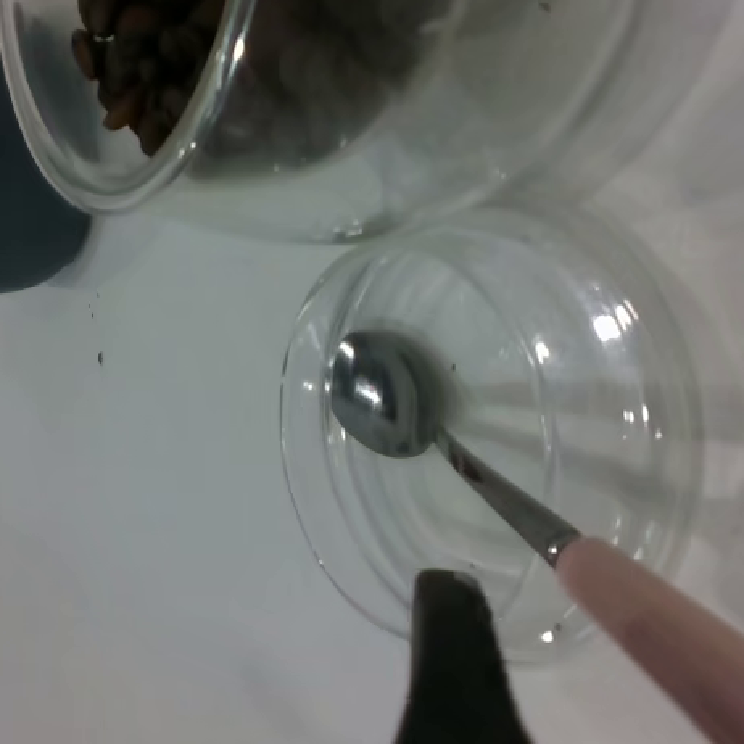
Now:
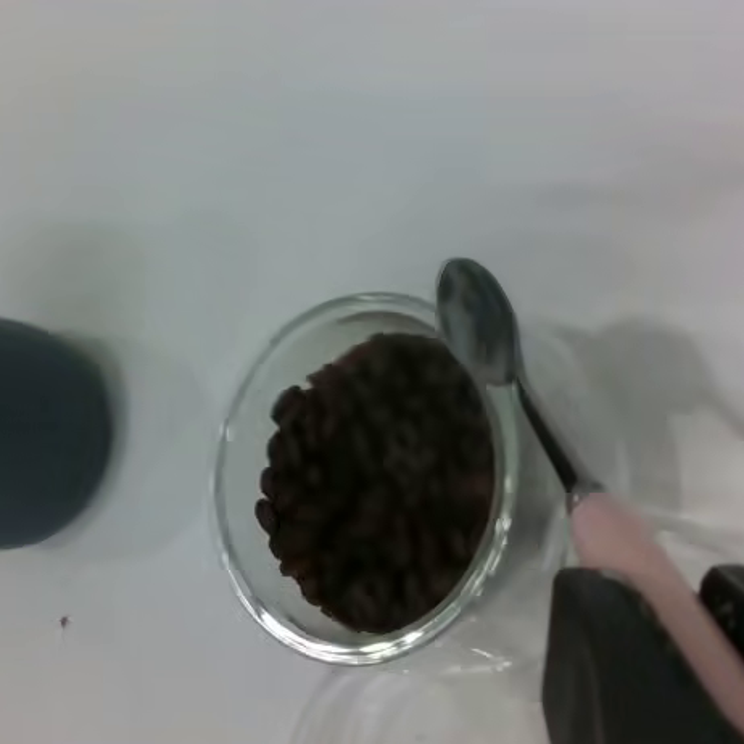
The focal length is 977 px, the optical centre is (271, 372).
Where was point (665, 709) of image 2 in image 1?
on the gripper
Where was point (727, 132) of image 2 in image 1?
out of view
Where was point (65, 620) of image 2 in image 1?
[101, 357]
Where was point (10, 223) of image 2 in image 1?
out of view
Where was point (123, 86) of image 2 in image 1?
out of view
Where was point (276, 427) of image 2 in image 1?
out of view
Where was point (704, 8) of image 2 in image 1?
out of view
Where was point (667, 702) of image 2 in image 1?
on the gripper
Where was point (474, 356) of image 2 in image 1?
out of view
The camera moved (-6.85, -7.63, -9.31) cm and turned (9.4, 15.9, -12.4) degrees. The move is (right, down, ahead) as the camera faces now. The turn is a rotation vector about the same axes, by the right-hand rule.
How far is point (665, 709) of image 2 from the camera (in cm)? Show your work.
Match in image 1: it moves with the camera, so can't triangulate
Depth ≈ 9.2 cm
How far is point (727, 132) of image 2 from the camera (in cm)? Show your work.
Match in image 1: out of view, so can't triangulate
Depth ≈ 27.1 cm
